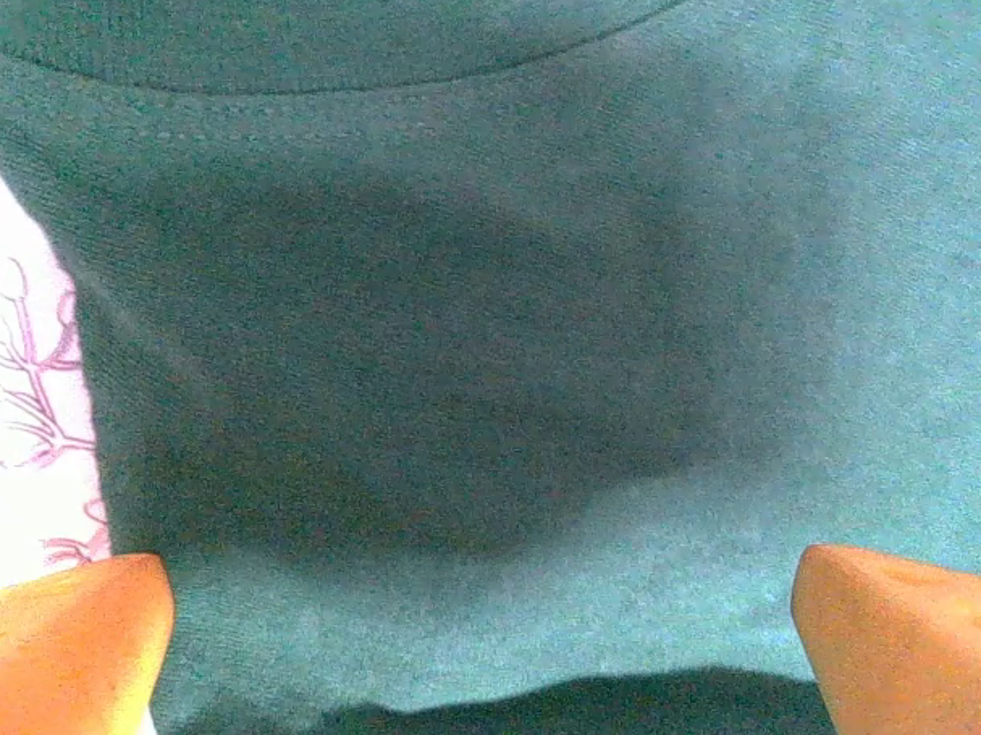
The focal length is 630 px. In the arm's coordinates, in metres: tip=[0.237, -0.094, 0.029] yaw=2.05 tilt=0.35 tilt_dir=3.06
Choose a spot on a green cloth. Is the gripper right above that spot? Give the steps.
Green cloth: at (526, 299)
Where the gripper would land: (465, 537)
Error right in the picture ~ 0.012 m
Error up in the picture ~ 0.040 m
Picture right, in the arm's axes = (cos(yaw), sin(yaw)) = (cos(2.05), sin(2.05)) = (-0.461, 0.887)
Picture up, in the arm's axes = (-sin(yaw), cos(yaw)) = (-0.887, -0.461)
Move = error right * picture right + error up * picture up = 0.012 * (-0.461, 0.887) + 0.040 * (-0.887, -0.461) = (-0.041, -0.008) m
Goal = tip + move = (0.237, -0.094) + (-0.041, -0.008) = (0.196, -0.102) m
Distance to move = sqrt((-0.041)**2 + (-0.008)**2) = 0.042 m
Lined up (within 0.02 m)? 0.042 >= 0.02, so no
